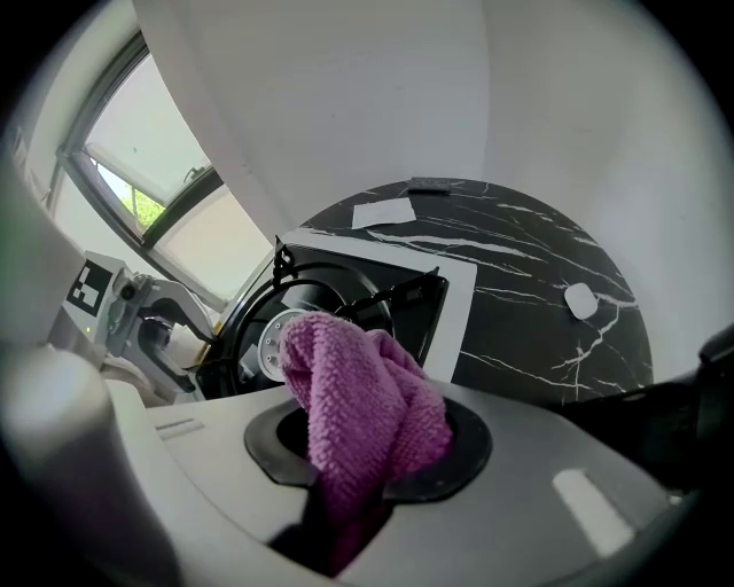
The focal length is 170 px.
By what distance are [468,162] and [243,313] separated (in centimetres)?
90.8

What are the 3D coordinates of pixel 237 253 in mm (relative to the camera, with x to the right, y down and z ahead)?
(-875, -260, 980)

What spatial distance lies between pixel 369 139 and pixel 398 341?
2.086ft

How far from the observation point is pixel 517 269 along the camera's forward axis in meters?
0.207

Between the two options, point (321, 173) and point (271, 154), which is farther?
point (321, 173)

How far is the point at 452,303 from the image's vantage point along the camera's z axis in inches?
5.03

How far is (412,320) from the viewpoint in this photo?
12.8 cm

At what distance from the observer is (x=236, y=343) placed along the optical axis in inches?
5.74

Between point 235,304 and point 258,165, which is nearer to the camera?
point 235,304

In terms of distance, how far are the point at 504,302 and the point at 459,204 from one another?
0.737 ft

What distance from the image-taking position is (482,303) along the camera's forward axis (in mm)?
198

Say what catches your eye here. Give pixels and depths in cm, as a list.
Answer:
- bunched purple cloth (368, 401): 5.4 cm

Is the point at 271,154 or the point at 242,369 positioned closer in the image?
the point at 242,369

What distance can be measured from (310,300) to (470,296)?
0.461 ft

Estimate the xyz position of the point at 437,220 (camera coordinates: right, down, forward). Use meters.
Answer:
(0.125, -0.133, 0.294)

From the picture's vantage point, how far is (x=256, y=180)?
17.73 inches

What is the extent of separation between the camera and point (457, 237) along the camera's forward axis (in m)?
0.262

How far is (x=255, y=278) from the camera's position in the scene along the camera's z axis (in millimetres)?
205
